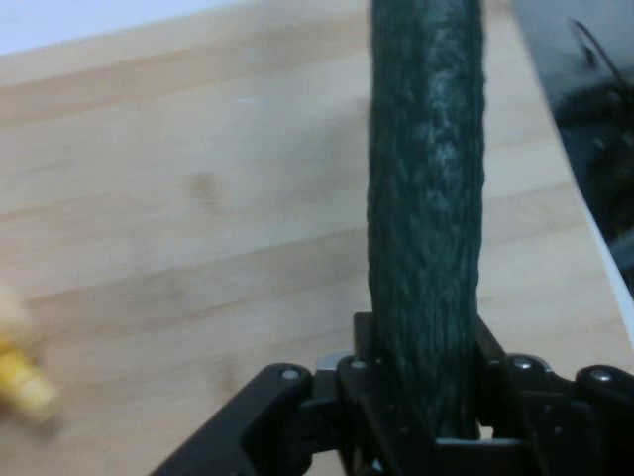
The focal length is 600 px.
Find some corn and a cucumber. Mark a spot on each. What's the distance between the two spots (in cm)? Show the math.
Corn: pixel (22, 381), depth: about 26.0 cm
Cucumber: pixel (426, 208), depth: about 14.3 cm
Offset across the image: about 16.8 cm
Depth offset = 26.0 - 14.3 = 11.7 cm
Total distance = sqrt(offset across the image^2 + depth offset^2) = sqrt(16.8^2 + 11.7^2) = 20.5 cm
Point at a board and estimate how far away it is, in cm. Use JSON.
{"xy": [179, 219], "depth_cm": 31.0}
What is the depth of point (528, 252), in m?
0.30
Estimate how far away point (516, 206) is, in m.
0.31
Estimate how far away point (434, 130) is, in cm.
14.3
